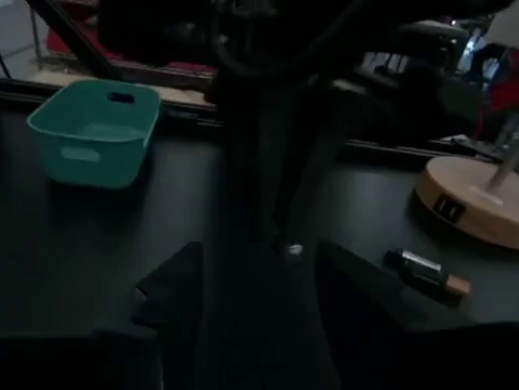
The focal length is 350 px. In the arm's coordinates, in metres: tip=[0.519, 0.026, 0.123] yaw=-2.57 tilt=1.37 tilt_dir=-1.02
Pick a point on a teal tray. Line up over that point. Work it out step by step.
Teal tray: at (91, 125)
Going straight down, the gripper lands: below the image
Gap right in the image ≈ -0.157 m
Gap up in the image ≈ 0.328 m
Image right, in the arm's axes = (cos(yaw), sin(yaw)) = (cos(-2.57), sin(-2.57)) = (-0.841, -0.541)
Image up, in the arm's axes = (-sin(yaw), cos(yaw)) = (0.541, -0.841)
Move = gap right × image right + gap up × image up = -0.157 × (-0.841, -0.541) + 0.328 × (0.541, -0.841) = (0.309, -0.191) m
Target = tip + move = (0.519, 0.026) + (0.309, -0.191) = (0.828, -0.165) m
Length of the move = √(0.309² + (-0.191)²) = 0.363 m
Lined up to begin with (within 0.02 m)? 0.363 ≥ 0.02, so no
